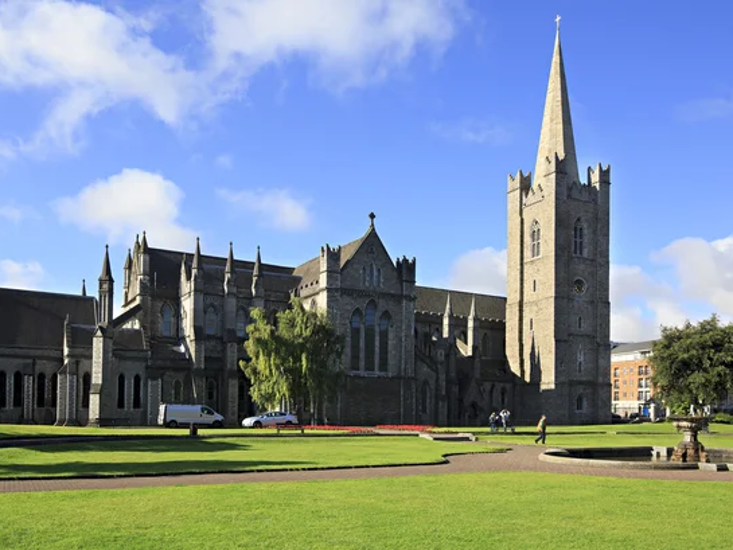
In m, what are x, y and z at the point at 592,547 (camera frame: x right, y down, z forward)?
(3.47, 4.20, 13.01)

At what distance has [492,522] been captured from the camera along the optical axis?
15.2m

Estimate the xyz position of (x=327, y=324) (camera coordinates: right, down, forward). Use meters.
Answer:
(-3.06, 3.90, 66.24)

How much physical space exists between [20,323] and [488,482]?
193ft

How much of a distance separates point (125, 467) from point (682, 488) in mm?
16003

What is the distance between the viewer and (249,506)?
671 inches

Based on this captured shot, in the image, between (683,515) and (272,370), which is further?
(272,370)

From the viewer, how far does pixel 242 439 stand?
4557 centimetres

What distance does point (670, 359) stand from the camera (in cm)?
7736

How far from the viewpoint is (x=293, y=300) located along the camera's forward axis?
2580 inches

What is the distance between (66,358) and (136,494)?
53229 mm

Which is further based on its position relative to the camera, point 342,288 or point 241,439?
point 342,288

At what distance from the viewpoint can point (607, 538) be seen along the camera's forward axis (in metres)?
13.8

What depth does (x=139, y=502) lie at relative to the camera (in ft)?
57.7

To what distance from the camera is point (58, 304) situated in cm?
7483

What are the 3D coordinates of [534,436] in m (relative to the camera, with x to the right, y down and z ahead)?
(10.73, 10.31, 54.01)

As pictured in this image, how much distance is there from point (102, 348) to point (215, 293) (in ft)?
42.1

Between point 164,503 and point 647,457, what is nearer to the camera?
point 164,503

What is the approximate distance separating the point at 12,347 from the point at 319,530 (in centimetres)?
6243

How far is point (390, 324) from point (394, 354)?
2783 mm

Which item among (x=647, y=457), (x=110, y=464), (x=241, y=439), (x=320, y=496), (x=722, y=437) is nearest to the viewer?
(x=320, y=496)

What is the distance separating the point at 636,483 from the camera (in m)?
22.5

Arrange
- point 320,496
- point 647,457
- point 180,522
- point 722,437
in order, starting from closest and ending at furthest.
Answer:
point 180,522, point 320,496, point 647,457, point 722,437
